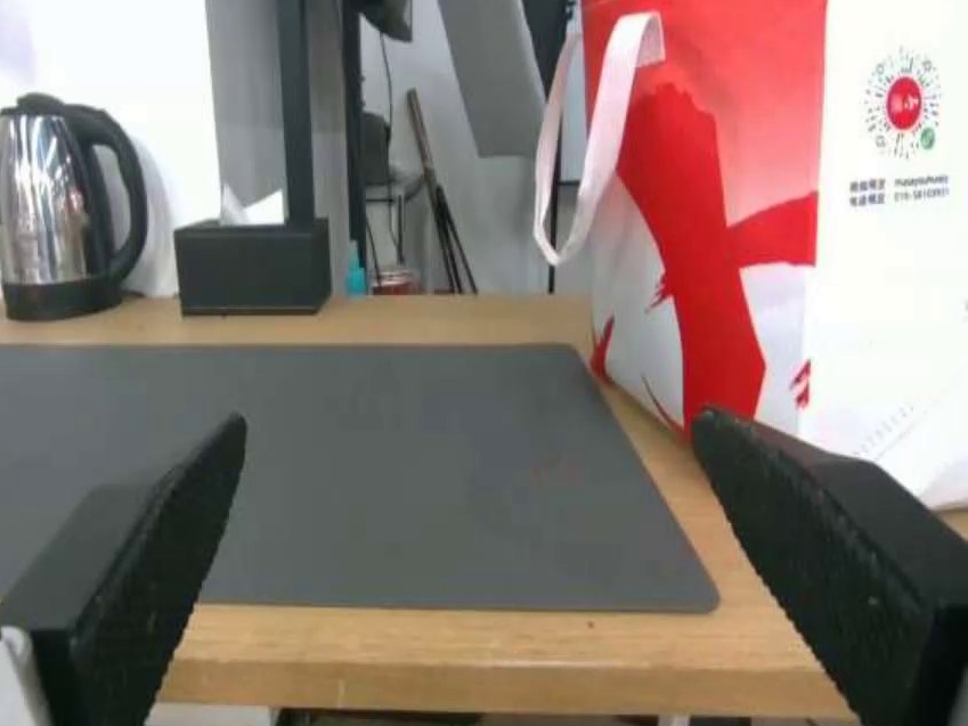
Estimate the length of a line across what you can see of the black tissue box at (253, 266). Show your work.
Physical size ~ 21.5 cm
Opposite edges: (177, 269), (330, 265)
Size in the image = sqrt((330 - 177)**2 + (269 - 265)**2) = 153 px
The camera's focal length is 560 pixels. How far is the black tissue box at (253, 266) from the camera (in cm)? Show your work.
Depth = focal length * physical size / size in the image = 560 * 21.5 / 153 = 78.7 cm
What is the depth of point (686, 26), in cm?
32.5
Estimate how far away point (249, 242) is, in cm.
78.1
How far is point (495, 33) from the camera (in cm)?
165.8
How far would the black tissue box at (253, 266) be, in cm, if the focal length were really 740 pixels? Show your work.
Depth = focal length * physical size / size in the image = 740 * 21.5 / 153 = 104.0 cm
